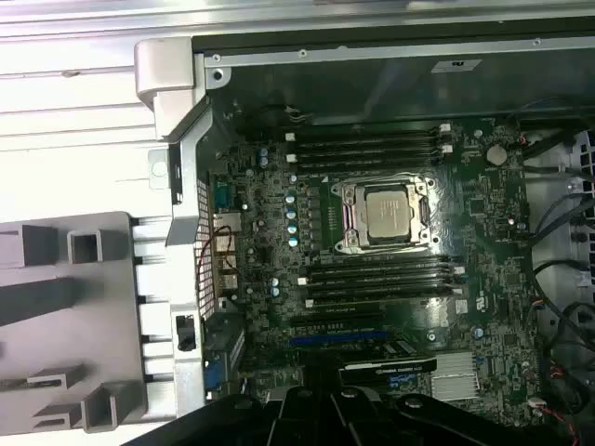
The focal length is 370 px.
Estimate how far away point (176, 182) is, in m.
0.222
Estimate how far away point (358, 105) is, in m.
0.317
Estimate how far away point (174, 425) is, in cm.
9.6
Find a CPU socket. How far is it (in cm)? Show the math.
Location: (385, 208)
Edges: (343, 216), (429, 211)
Apparent size = sqrt((429 - 343)^2 + (216 - 211)^2) = 86 px
Physical size ≈ 8.4 cm
Depth = focal length * physical size / apparent size = 370 * 8.4 / 86 = 36.1 cm
